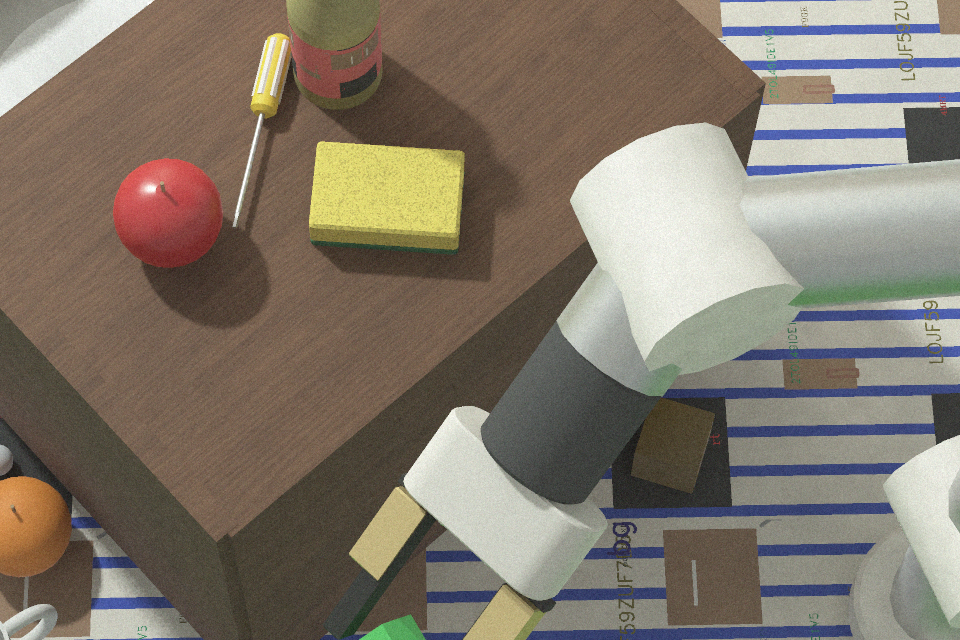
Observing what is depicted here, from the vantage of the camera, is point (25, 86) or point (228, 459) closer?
point (228, 459)

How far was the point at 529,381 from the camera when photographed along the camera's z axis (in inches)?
56.10

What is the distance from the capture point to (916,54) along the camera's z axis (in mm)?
2098

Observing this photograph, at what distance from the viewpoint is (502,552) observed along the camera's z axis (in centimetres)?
144.2

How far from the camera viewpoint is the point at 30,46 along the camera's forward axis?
2052 mm

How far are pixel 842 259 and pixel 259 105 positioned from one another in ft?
1.53

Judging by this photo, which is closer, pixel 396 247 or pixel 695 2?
pixel 396 247

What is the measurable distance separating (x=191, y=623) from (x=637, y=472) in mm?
335

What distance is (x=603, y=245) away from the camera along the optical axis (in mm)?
1399

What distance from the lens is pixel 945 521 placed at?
67.28 inches

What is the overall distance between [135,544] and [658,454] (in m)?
0.37

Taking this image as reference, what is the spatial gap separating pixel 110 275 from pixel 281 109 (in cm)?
15.4

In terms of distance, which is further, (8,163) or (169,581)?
(169,581)

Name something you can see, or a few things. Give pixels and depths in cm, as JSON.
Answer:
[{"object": "block", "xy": [672, 445], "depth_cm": 191.5}, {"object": "screwdriver", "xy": [266, 97], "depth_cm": 169.6}]

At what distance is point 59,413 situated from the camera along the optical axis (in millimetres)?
1743

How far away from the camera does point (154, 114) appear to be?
1710 mm

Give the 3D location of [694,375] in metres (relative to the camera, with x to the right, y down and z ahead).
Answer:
(0.157, 0.041, 1.987)

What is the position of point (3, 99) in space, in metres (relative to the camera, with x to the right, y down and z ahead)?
(-0.358, -0.165, 2.034)
